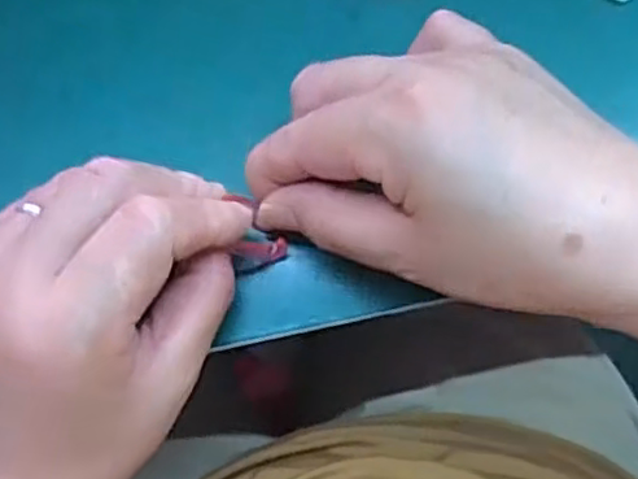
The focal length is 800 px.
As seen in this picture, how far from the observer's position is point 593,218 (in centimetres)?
22.4

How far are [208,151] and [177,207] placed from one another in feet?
0.238

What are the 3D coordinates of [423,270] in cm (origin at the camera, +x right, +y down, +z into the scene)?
(3.3, 1.0, 24.8)

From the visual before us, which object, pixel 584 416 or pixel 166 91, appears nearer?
pixel 166 91

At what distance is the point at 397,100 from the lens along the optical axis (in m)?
0.235

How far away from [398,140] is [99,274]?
93mm

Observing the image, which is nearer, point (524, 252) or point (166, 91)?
point (524, 252)

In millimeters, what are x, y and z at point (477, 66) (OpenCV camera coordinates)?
(49, -53, 245)

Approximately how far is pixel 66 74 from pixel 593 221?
20.7cm

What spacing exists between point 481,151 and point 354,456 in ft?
0.596

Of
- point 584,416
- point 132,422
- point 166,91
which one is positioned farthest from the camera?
point 584,416

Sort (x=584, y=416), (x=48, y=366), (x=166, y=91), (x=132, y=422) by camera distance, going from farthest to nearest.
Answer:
(x=584, y=416), (x=166, y=91), (x=132, y=422), (x=48, y=366)

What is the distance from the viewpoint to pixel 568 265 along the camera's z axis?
0.227m

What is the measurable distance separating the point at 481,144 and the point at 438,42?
7.6 cm

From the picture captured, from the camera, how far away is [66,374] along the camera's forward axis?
8.84 inches

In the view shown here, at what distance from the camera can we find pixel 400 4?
1.066ft

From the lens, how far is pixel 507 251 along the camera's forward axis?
0.231 m

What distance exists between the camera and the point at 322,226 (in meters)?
0.268

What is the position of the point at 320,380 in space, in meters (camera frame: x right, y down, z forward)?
(0.001, 0.094, 0.529)

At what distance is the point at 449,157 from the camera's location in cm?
22.7

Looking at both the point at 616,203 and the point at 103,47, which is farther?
the point at 103,47

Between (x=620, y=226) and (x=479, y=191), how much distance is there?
0.137 ft

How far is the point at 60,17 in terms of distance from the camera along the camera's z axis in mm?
321
